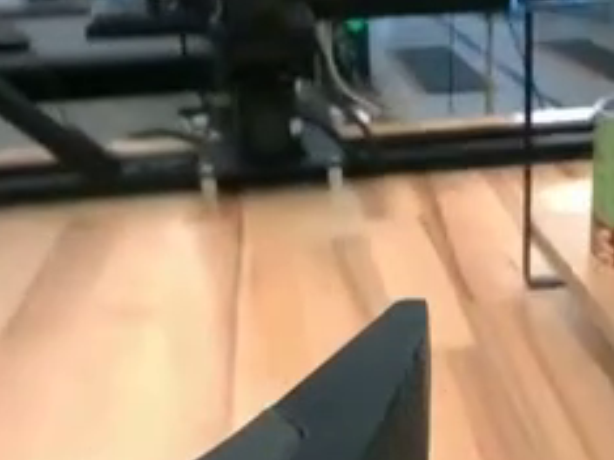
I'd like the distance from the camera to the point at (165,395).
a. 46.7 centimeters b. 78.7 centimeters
a.

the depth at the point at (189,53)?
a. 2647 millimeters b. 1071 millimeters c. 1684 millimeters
b.

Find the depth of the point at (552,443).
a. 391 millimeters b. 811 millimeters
a.

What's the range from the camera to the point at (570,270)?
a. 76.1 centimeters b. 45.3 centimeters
b.

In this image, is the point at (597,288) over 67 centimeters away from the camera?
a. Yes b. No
b.

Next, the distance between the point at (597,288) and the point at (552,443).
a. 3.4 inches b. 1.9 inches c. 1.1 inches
a.

